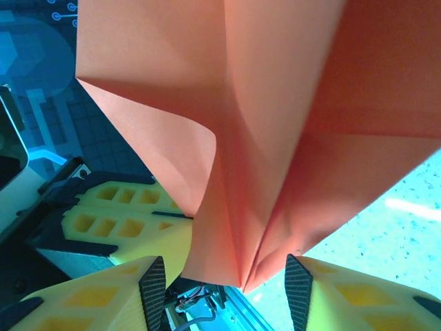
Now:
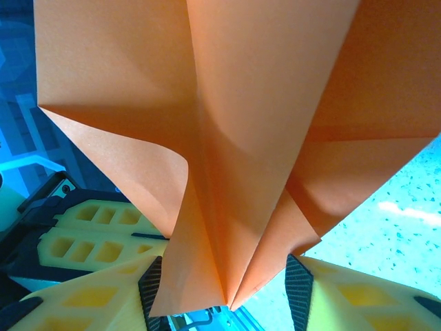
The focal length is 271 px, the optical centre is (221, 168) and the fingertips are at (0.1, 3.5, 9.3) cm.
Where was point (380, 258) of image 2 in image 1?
[393, 247]
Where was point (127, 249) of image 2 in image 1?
[148, 226]
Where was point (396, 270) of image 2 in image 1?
[409, 258]
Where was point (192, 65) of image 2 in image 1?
[223, 44]
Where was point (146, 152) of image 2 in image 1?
[175, 127]
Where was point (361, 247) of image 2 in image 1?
[374, 236]
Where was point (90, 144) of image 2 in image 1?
[122, 116]
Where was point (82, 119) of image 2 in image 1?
[117, 91]
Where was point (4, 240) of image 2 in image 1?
[27, 217]
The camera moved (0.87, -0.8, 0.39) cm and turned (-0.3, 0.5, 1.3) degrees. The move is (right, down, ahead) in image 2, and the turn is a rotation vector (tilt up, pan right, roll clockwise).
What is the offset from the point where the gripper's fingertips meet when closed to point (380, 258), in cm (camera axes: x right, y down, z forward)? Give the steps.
Match in image 1: (393, 247)
Lens distortion: small
With the camera's turn undone = (393, 247) rotated by (0.3, -0.5, -1.3) degrees = (391, 241)
Shift in y = 241 - 258 = -17 px
Pixels from centre = 241 - 168 = 73 px
Depth = (focal length * move down - pixels from centre * move ahead) / shift = (271 * (-0.8) - 73 * 0.39) / (-17) = (-216.8 - 28.47) / (-17) = -245.27 / (-17) = 14.4 cm
Right of the camera = (x - centre x) * depth / focal length = (380 - 221) * 14.4 / 271 = 8.4 cm
Down from the camera = (y - centre y) * depth / focal length = (258 - 168) * 14.4 / 271 = 4.8 cm
Offset = (right, down, depth) - fingertips = (8.4, 4.8, 14.4) - (0.1, 3.5, 9.3) = (8.3, 1.3, 5.1) cm
If I closed now, would that point be between the fingertips? no
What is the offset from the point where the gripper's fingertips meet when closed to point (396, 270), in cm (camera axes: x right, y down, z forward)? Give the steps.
Match in image 1: (409, 258)
Lens distortion: small
With the camera's turn undone = (409, 258) rotated by (0.3, -0.5, -1.3) degrees = (407, 252)
Shift in y = 252 - 270 = -18 px
Pixels from centre = 252 - 168 = 84 px
Depth = (focal length * move down - pixels from centre * move ahead) / shift = (271 * (-0.8) - 84 * 0.39) / (-18) = (-216.8 - 32.76) / (-18) = -249.56 / (-18) = 13.9 cm
Right of the camera = (x - centre x) * depth / focal length = (396 - 221) * 13.9 / 271 = 9.0 cm
Down from the camera = (y - centre y) * depth / focal length = (270 - 168) * 13.9 / 271 = 5.2 cm
Offset = (right, down, depth) - fingertips = (9.0, 5.2, 13.9) - (0.1, 3.5, 9.3) = (8.9, 1.7, 4.6) cm
If I closed now, would that point be between the fingertips? no
